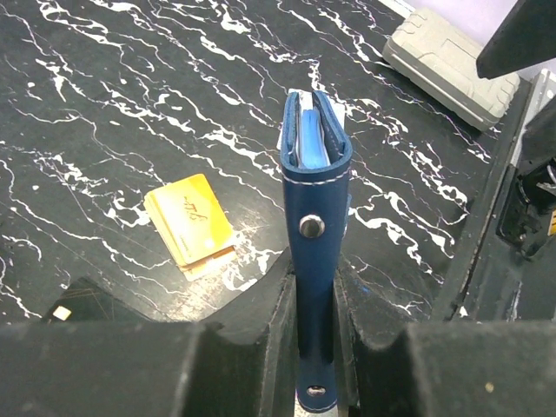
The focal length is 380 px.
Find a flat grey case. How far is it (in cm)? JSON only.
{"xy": [449, 65], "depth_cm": 54.3}
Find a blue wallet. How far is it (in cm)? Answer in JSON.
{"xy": [314, 174], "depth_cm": 8.9}
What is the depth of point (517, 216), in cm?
51.6
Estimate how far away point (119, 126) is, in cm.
41.1
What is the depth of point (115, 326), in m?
0.033
